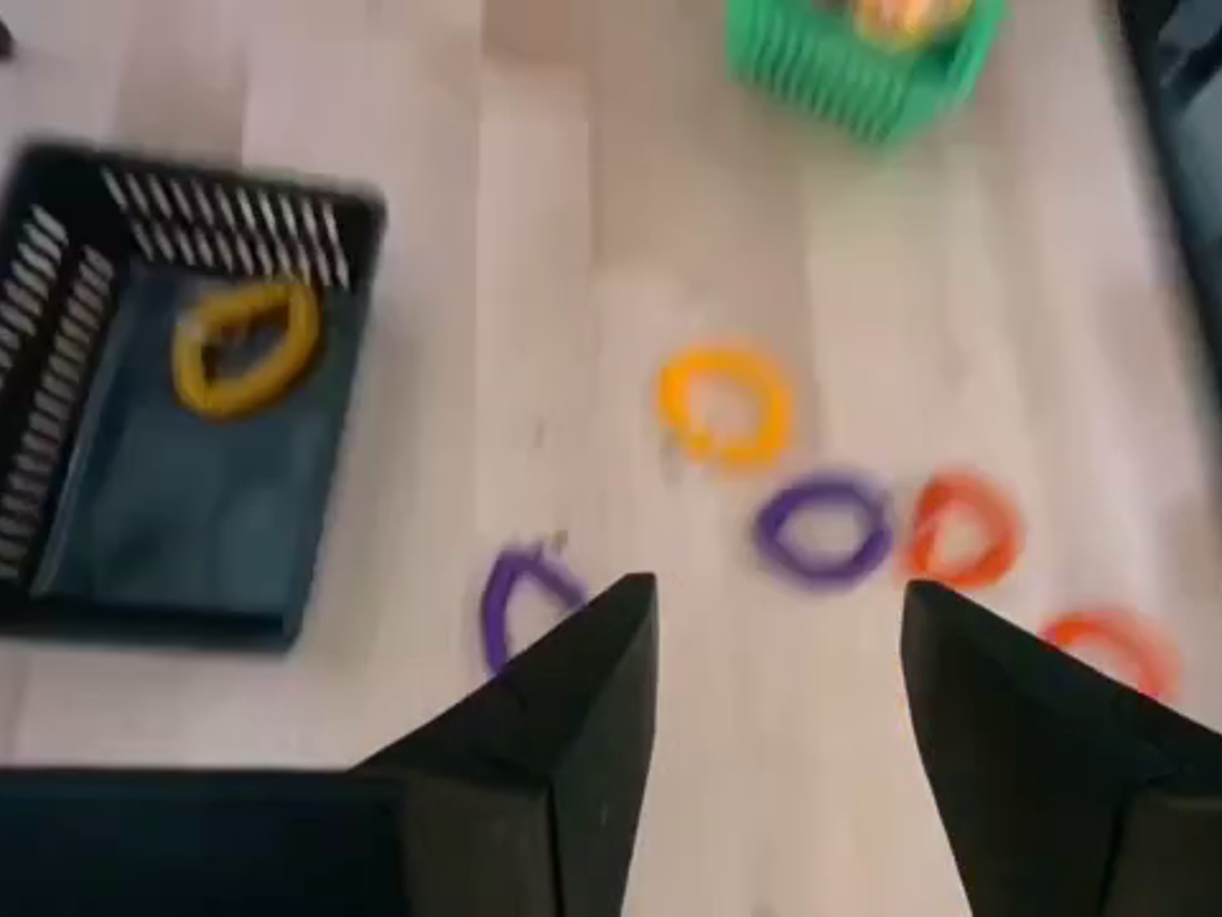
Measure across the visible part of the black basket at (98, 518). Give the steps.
Real size ≈ 15.6 cm
Opposite edges: (81, 637), (168, 163)
Apparent size = √((168 − 81)² + (637 − 163)²) = 482 px
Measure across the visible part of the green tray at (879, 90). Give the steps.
Real size ≈ 11.3 cm
Opposite edges: (734, 72), (978, 72)
Apparent size = 978 − 734 = 244 px
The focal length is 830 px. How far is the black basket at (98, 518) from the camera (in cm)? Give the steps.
Depth = focal length × real size ÷ apparent size = 830 × 15.6 ÷ 482 = 26.9 cm
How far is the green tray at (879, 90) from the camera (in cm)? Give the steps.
Depth = focal length × real size ÷ apparent size = 830 × 11.3 ÷ 244 = 38.4 cm
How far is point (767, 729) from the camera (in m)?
0.304
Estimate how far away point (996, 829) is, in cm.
7.9
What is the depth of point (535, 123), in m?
0.367
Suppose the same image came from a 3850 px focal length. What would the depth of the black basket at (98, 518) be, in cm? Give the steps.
Depth = focal length × real size ÷ apparent size = 3850 × 15.6 ÷ 482 = 124.6 cm
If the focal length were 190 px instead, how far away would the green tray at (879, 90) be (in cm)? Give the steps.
Depth = focal length × real size ÷ apparent size = 190 × 11.3 ÷ 244 = 8.8 cm
